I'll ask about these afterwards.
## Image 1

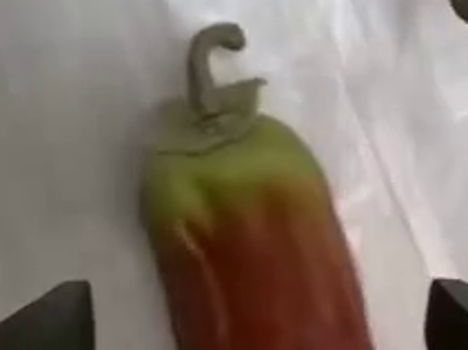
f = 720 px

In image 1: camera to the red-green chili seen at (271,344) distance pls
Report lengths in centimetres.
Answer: Around 14.5 cm
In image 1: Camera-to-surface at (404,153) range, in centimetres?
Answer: Around 17.0 cm
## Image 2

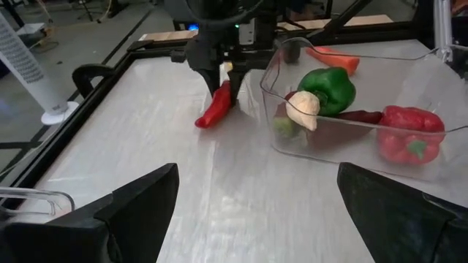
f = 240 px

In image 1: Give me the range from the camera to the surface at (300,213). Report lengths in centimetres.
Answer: Around 14.4 cm
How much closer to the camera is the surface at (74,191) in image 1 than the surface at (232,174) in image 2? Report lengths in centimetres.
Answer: 17.9 cm
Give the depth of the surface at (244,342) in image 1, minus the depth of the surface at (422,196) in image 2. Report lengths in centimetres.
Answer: 7.4 cm
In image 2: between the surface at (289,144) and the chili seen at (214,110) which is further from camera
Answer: The chili seen at (214,110)
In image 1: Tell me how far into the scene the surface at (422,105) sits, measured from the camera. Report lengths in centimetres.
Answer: Around 16.9 cm
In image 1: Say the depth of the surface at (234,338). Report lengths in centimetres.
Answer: Around 14.6 cm
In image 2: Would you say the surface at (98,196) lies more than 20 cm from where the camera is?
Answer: Yes
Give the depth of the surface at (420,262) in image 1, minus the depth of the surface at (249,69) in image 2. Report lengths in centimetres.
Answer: -19.3 cm
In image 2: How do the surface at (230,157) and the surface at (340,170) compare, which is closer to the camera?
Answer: The surface at (340,170)
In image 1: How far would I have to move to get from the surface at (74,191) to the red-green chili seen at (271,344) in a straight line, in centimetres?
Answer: Around 5.3 cm
